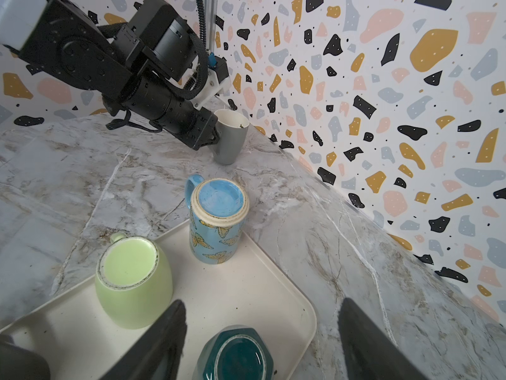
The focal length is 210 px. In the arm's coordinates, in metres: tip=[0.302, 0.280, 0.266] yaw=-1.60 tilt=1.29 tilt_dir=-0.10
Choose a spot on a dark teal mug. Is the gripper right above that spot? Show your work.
Dark teal mug: pixel (237, 355)
Where the gripper would land: (223, 370)
Gap right in the picture ≈ 0.011 m
Gap up in the picture ≈ 0.010 m
Picture right, in the arm's axes = (cos(yaw), sin(yaw)) = (cos(-1.60), sin(-1.60)) = (-0.029, -1.000)
Picture up, in the arm's axes = (-sin(yaw), cos(yaw)) = (1.000, -0.029)
Move = gap right * picture right + gap up * picture up = 0.011 * (-0.029, -1.000) + 0.010 * (1.000, -0.029) = (0.010, -0.011) m
New position = tip + move = (0.302, 0.280) + (0.010, -0.011) = (0.312, 0.269) m
Length of the move = sqrt(0.010^2 + (-0.011)^2) = 0.015 m
Lined up (within 0.02 m)? 0.015 < 0.02, so yes
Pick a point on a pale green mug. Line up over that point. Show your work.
Pale green mug: pixel (133, 282)
Where the gripper would land: (223, 370)
Gap right in the picture ≈ -0.100 m
Gap up in the picture ≈ 0.065 m
Picture right, in the arm's axes = (cos(yaw), sin(yaw)) = (cos(-1.60), sin(-1.60)) = (-0.029, -1.000)
Picture up, in the arm's axes = (-sin(yaw), cos(yaw)) = (1.000, -0.029)
Move = gap right * picture right + gap up * picture up = -0.100 * (-0.029, -1.000) + 0.065 * (1.000, -0.029) = (0.068, 0.098) m
New position = tip + move = (0.302, 0.280) + (0.068, 0.098) = (0.370, 0.378) m
Length of the move = sqrt(0.068^2 + 0.098^2) = 0.119 m
Already lined up (within 0.02 m)? 0.119 >= 0.02, so no
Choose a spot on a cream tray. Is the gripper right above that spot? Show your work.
Cream tray: pixel (260, 263)
Where the gripper would land: (223, 370)
Gap right in the picture ≈ 0.057 m
Gap up in the picture ≈ 0.158 m
Picture right, in the arm's axes = (cos(yaw), sin(yaw)) = (cos(-1.60), sin(-1.60)) = (-0.029, -1.000)
Picture up, in the arm's axes = (-sin(yaw), cos(yaw)) = (1.000, -0.029)
Move = gap right * picture right + gap up * picture up = 0.057 * (-0.029, -1.000) + 0.158 * (1.000, -0.029) = (0.156, -0.062) m
New position = tip + move = (0.302, 0.280) + (0.156, -0.062) = (0.458, 0.218) m
Length of the move = sqrt(0.156^2 + (-0.062)^2) = 0.168 m
Lined up (within 0.02 m)? 0.168 >= 0.02, so no
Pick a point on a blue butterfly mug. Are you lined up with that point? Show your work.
Blue butterfly mug: pixel (217, 226)
Where the gripper would land: (223, 370)
Gap right in the picture ≈ -0.026 m
Gap up in the picture ≈ 0.140 m
Picture right, in the arm's axes = (cos(yaw), sin(yaw)) = (cos(-1.60), sin(-1.60)) = (-0.029, -1.000)
Picture up, in the arm's axes = (-sin(yaw), cos(yaw)) = (1.000, -0.029)
Move = gap right * picture right + gap up * picture up = -0.026 * (-0.029, -1.000) + 0.140 * (1.000, -0.029) = (0.141, 0.022) m
New position = tip + move = (0.302, 0.280) + (0.141, 0.022) = (0.443, 0.302) m
Length of the move = sqrt(0.141^2 + 0.022^2) = 0.143 m
Lined up (within 0.02 m)? 0.143 >= 0.02, so no
